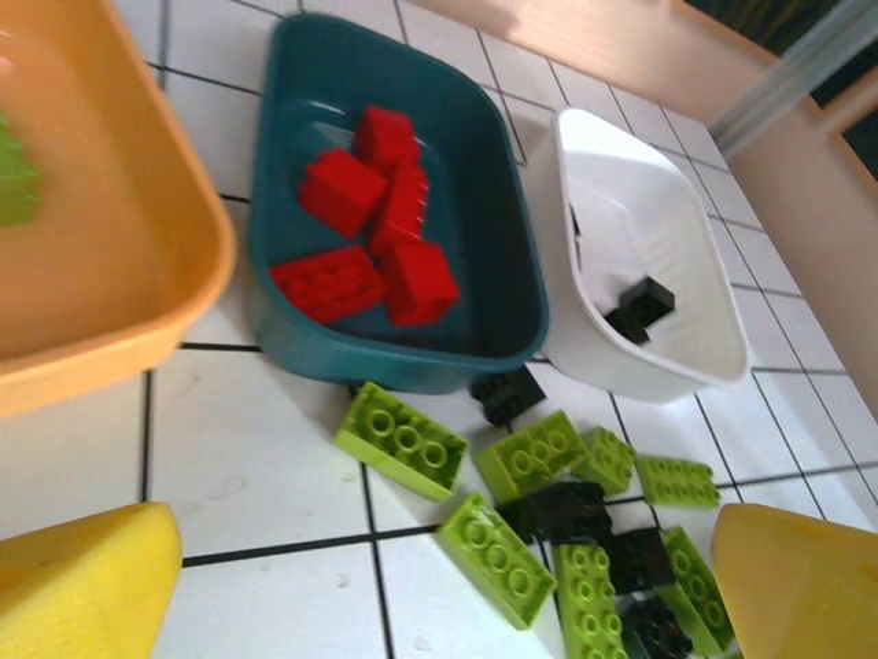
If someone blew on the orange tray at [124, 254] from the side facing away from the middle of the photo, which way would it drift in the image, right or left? Right.
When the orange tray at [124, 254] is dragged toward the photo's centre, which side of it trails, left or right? Left.
